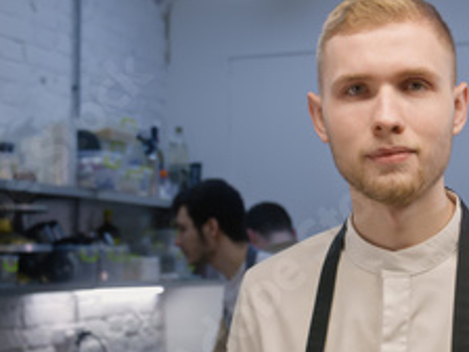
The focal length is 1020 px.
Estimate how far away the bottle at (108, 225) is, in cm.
443.0
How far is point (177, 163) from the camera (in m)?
5.137
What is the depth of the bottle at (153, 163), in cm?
472.3
